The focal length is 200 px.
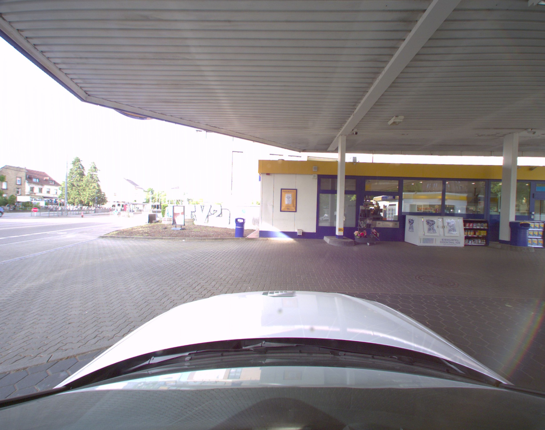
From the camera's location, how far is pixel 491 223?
29.9 feet

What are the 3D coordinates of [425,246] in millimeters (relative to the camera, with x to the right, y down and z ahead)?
(5940, 1278, 8142)

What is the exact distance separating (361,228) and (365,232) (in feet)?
3.74

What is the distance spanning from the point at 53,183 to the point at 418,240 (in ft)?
340

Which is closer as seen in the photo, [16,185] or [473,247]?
[473,247]

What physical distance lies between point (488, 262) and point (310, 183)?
6418 millimetres

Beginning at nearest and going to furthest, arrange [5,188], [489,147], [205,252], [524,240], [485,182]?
[205,252] < [524,240] < [485,182] < [489,147] < [5,188]

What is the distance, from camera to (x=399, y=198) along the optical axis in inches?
363

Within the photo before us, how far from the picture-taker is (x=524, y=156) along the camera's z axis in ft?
34.2

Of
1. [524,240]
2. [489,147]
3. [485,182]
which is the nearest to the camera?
[524,240]

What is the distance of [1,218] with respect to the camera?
948 inches

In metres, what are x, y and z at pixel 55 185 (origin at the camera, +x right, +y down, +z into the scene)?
(-75.76, -9.62, 70.00)

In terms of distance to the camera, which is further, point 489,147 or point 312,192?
point 489,147

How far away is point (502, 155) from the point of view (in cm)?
841

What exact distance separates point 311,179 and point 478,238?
24.5 ft

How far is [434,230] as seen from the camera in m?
8.24

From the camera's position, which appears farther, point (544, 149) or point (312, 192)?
point (544, 149)

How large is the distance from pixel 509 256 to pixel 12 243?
67.6ft

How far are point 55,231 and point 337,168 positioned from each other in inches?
743

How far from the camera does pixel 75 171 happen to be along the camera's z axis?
62.8 meters

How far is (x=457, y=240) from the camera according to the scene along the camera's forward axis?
8.21 metres

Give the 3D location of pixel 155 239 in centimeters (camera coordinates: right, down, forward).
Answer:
(-586, 122, 992)

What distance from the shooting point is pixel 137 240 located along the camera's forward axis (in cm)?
977
